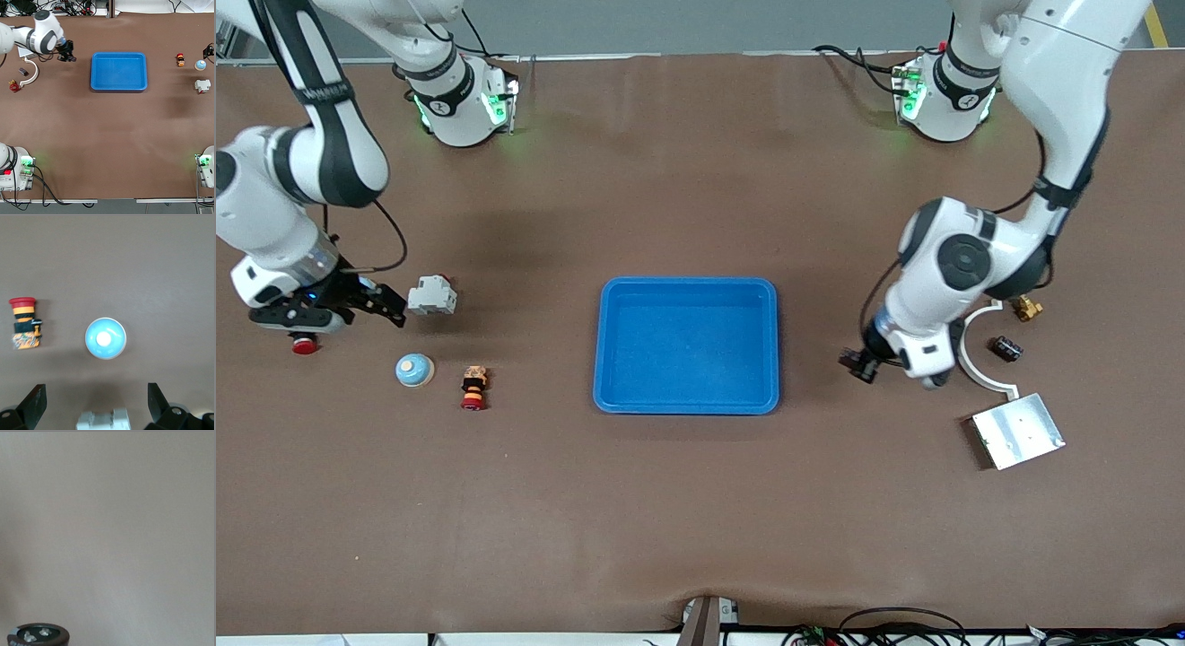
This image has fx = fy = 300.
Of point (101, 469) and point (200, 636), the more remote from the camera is point (200, 636).
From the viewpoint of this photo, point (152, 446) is 0.227 m away.
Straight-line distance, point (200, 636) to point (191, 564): 0.064 m.
